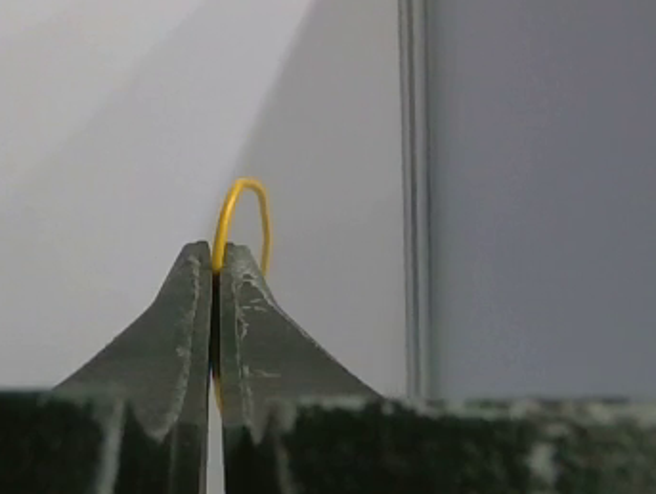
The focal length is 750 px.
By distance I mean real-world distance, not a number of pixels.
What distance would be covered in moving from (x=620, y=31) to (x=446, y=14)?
21.6cm

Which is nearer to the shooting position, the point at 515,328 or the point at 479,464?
the point at 479,464

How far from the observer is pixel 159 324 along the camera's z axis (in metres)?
0.102

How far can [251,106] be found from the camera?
0.806m

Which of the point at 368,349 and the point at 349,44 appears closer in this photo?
the point at 349,44

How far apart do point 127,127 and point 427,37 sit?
458 mm

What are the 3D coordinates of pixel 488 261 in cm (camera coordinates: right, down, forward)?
(20.6, 1.6, 101.5)

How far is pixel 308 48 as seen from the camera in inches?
33.70

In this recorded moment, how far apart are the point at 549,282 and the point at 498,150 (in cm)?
17.3

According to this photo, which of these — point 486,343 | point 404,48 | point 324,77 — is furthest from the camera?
point 486,343

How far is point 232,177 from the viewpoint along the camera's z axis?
0.802 m

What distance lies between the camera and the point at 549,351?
0.993 meters

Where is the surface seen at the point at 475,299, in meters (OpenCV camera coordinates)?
(0.193, 0.068, 1.046)

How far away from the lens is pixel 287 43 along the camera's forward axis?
830 millimetres

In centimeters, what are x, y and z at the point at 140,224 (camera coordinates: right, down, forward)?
(-18.5, -2.2, 72.3)

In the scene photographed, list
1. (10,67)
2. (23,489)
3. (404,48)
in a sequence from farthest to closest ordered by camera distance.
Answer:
(404,48) → (10,67) → (23,489)

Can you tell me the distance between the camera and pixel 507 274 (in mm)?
1001

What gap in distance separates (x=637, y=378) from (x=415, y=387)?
0.302 m

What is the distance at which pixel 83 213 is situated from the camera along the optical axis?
67.2 centimetres

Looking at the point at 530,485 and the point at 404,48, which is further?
the point at 404,48

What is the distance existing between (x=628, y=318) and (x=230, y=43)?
54.9 cm

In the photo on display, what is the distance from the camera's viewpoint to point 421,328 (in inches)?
43.19

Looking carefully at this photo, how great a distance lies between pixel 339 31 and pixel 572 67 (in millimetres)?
267
